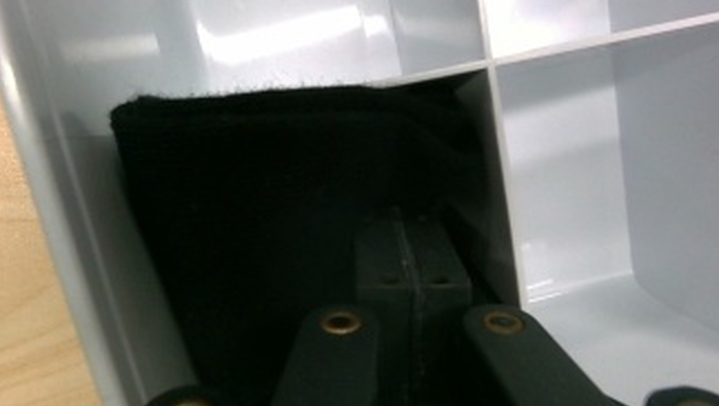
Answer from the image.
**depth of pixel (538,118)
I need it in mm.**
Looking through the camera, pixel (538,118) is about 138mm away.

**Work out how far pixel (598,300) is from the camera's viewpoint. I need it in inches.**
In camera coordinates, pixel (598,300) has a depth of 5.6in.

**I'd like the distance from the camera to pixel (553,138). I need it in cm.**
Looking through the camera, pixel (553,138) is about 14.0cm away.

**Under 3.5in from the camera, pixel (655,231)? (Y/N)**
N

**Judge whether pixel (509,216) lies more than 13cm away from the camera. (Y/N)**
N

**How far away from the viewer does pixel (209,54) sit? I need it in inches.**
In camera coordinates, pixel (209,54) has a depth of 4.8in.

